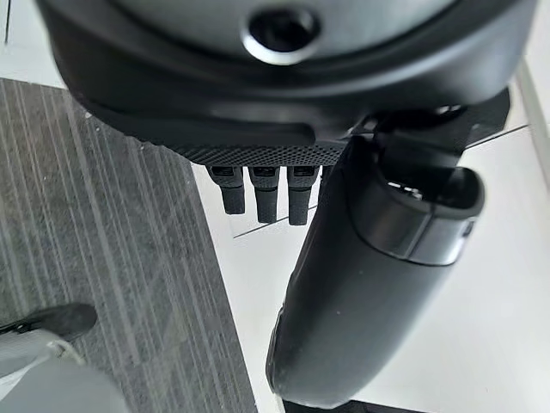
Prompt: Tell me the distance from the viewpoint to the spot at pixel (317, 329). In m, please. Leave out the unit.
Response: 0.065

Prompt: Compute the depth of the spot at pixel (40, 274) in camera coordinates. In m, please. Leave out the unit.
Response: 0.472

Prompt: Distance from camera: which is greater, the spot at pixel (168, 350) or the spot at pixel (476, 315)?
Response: spot at pixel (168, 350)

